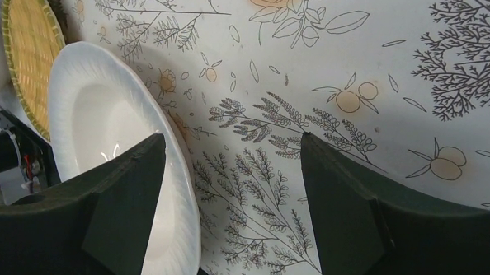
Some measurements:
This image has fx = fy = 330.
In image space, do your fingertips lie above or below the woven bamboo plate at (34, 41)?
Below.

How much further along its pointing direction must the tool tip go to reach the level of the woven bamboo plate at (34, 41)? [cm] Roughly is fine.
21 cm.

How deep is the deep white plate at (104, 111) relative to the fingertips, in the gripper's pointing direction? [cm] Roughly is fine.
9 cm.

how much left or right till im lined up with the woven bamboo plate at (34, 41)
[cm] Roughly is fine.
Left by 23 cm.

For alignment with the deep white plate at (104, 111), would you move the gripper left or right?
Left.

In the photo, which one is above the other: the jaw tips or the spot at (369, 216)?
The jaw tips.

